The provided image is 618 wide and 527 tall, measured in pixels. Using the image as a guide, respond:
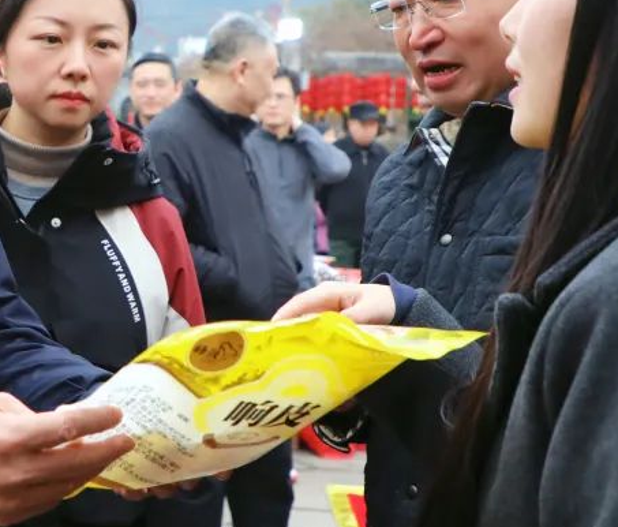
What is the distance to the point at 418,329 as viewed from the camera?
1412 millimetres

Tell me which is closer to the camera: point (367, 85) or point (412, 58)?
point (412, 58)

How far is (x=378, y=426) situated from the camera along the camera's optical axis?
209cm

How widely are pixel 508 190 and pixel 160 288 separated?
96 cm

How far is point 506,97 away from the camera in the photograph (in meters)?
2.14

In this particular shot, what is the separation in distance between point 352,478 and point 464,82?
4.71 m

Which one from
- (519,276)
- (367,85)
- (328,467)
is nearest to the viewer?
(519,276)

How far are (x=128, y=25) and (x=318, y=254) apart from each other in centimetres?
586

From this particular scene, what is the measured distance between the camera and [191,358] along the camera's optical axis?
4.01 feet

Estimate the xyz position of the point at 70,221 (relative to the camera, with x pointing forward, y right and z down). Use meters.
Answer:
(2.61, -0.52, -0.09)

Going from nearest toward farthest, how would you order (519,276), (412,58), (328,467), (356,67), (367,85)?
(519,276), (412,58), (328,467), (367,85), (356,67)

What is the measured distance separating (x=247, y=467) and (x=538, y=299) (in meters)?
3.39

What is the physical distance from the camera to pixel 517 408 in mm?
1102

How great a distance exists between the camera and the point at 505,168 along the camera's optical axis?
6.82ft

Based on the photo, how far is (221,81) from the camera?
457 centimetres

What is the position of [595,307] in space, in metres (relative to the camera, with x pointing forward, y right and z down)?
(0.99, 0.23, 0.04)

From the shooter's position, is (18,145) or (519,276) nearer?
(519,276)

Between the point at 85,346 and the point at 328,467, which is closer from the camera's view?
the point at 85,346

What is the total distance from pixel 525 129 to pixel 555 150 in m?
0.07

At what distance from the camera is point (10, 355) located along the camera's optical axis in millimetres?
2010

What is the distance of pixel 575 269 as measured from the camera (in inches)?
43.3

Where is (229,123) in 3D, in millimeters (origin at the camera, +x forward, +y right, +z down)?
(4422, -292, -516)

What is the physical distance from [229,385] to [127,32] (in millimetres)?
1799
